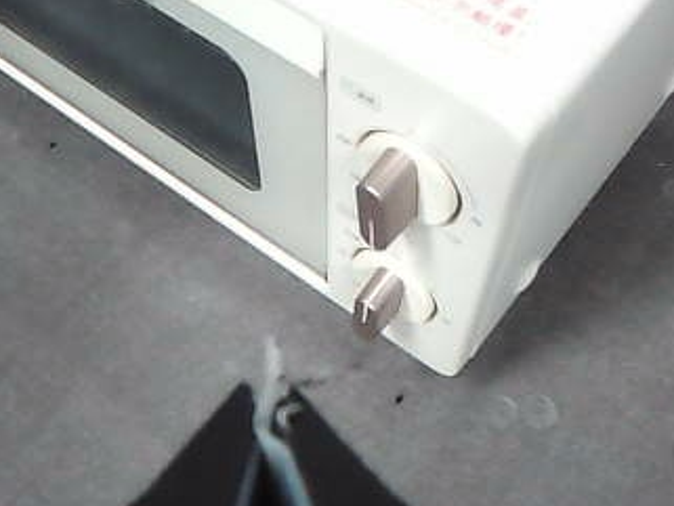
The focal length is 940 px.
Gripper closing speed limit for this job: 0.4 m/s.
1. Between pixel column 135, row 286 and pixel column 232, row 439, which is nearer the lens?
Pixel column 232, row 439
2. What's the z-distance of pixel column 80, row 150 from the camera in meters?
~0.474 m
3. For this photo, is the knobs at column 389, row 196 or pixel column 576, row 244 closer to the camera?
The knobs at column 389, row 196
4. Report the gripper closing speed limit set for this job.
0.4 m/s
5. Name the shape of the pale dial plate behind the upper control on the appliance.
Round
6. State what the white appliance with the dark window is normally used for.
It is normally used for heating or cooking food.
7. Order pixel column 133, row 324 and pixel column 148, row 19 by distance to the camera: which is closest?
Pixel column 148, row 19
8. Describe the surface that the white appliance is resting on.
It is resting on a plain grey surface with a few small dark specks.
